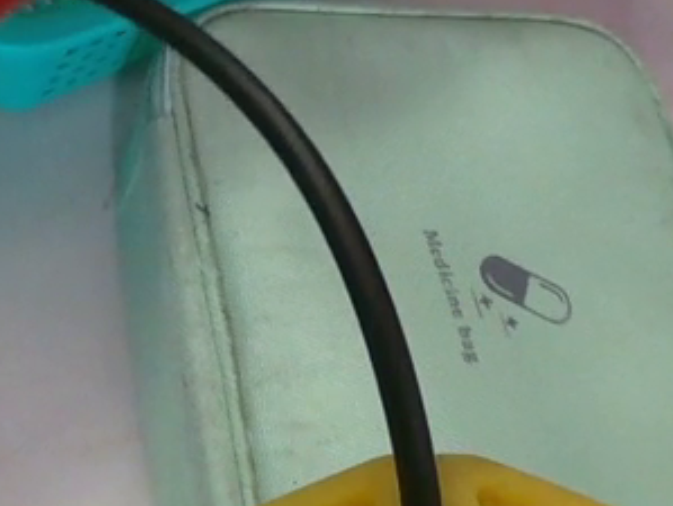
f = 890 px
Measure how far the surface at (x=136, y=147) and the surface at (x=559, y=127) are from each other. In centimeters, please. 17.0 centimeters.
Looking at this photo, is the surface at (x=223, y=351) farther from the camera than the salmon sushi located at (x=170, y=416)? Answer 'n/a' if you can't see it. n/a
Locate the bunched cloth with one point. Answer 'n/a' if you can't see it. n/a
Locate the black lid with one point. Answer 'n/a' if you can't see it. n/a
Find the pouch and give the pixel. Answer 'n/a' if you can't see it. (x=595, y=311)
